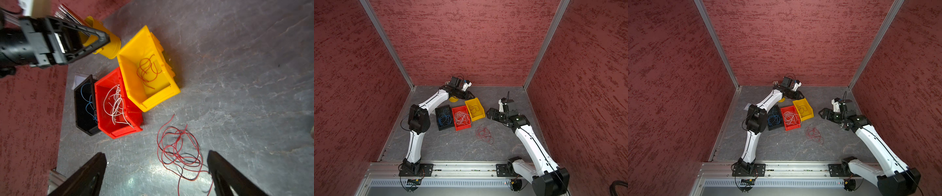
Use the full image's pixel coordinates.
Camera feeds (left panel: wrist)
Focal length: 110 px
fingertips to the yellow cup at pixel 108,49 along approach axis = 382 mm
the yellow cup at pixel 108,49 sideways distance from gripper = 177 mm left
